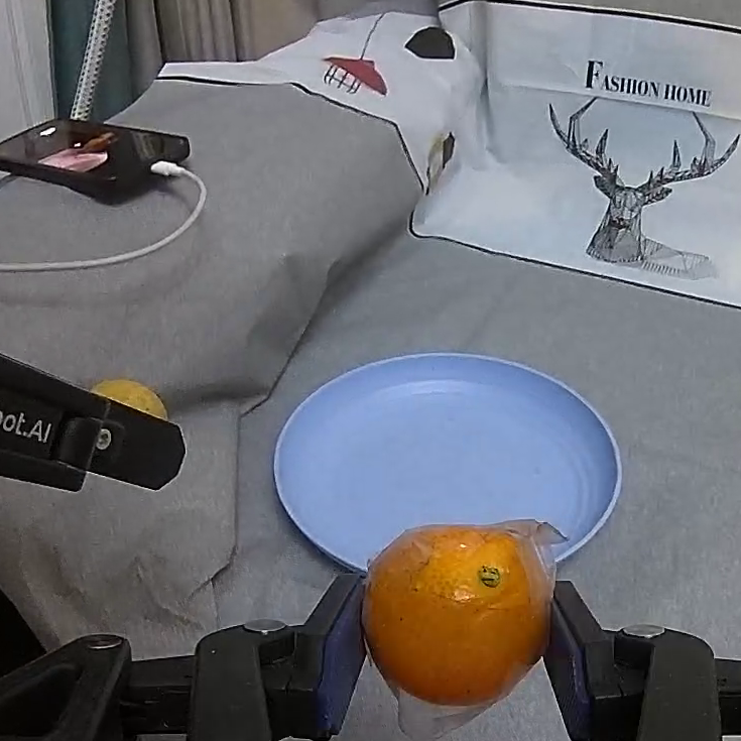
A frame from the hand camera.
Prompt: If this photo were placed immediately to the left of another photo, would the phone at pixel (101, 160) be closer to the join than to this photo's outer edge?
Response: No

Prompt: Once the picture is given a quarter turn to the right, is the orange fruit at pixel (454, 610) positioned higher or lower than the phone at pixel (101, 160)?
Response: Lower

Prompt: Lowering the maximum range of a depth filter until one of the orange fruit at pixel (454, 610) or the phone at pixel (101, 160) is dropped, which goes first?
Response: The phone

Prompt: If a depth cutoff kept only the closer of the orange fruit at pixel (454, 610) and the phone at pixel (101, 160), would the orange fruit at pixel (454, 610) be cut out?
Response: No

